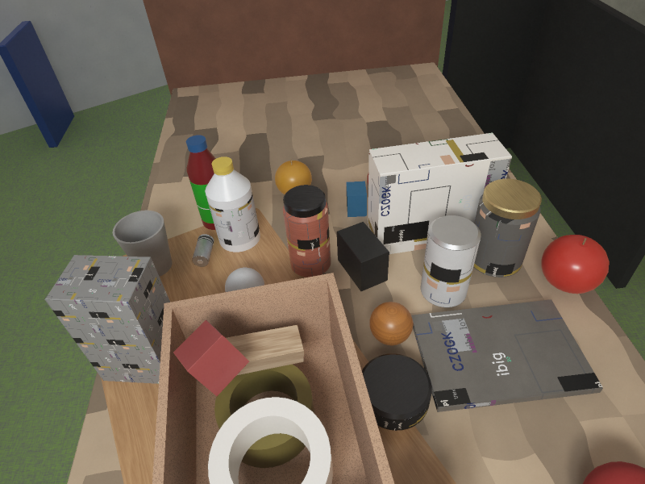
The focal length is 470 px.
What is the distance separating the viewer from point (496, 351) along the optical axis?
59.7 centimetres

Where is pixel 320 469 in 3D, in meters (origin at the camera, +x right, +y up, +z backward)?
(-0.002, -0.205, -0.422)

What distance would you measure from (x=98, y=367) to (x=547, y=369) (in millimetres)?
556

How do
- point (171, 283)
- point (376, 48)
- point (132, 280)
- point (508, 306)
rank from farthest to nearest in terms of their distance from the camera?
point (376, 48) > point (171, 283) > point (508, 306) > point (132, 280)

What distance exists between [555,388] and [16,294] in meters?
1.673

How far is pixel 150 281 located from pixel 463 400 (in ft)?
1.277

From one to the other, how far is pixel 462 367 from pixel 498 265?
17.4cm

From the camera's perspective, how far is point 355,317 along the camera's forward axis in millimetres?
661

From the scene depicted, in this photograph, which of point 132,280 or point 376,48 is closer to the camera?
point 132,280

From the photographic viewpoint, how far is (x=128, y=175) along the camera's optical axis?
6.799 feet

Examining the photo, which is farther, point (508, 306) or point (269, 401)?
point (508, 306)

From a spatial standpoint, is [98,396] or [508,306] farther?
[508,306]

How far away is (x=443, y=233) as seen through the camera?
59.9 cm

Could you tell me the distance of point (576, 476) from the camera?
0.495 meters

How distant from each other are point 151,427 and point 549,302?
544mm

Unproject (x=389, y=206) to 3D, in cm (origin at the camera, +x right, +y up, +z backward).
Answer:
(9.8, 5.1, -67.8)

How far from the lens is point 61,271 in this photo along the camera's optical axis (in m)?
1.659

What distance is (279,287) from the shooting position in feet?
1.803

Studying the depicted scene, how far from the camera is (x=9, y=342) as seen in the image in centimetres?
144.6

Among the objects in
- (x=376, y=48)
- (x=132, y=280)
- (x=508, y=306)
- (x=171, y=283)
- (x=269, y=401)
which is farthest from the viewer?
(x=376, y=48)

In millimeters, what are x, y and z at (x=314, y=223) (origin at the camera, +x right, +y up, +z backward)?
(-10, 25, -641)

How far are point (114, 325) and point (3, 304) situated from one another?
4.399 ft

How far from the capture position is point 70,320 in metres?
0.517
